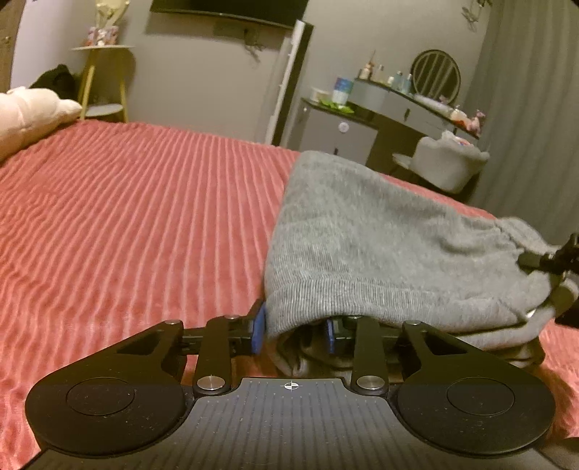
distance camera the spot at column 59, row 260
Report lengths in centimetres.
16.2 centimeters
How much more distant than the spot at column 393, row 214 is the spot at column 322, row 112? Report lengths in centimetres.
101.2 centimeters
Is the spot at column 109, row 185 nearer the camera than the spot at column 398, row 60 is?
yes
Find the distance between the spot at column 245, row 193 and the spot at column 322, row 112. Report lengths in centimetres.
112.8 centimeters
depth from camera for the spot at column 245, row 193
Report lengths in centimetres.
32.8 centimeters
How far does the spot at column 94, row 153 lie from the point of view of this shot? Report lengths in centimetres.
31.9 centimeters
